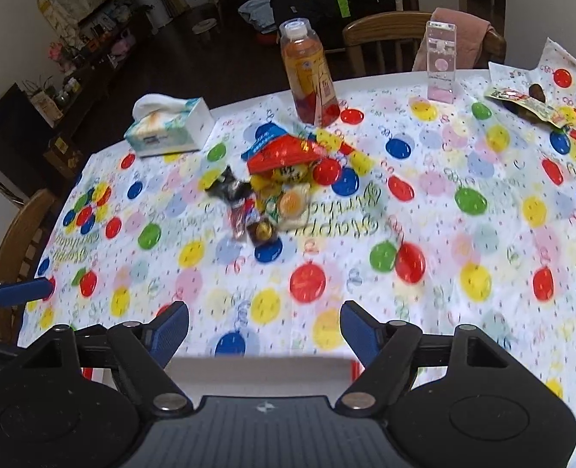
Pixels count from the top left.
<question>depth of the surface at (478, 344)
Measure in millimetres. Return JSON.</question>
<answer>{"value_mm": 78}</answer>
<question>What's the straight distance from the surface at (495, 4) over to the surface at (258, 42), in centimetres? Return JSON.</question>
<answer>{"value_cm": 241.4}</answer>
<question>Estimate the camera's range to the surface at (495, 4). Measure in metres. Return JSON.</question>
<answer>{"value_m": 2.023}</answer>
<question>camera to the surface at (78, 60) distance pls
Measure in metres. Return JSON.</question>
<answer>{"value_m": 2.376}</answer>
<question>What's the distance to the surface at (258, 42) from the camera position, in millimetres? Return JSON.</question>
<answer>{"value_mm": 2308}</answer>
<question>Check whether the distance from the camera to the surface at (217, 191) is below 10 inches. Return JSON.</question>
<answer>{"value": false}</answer>
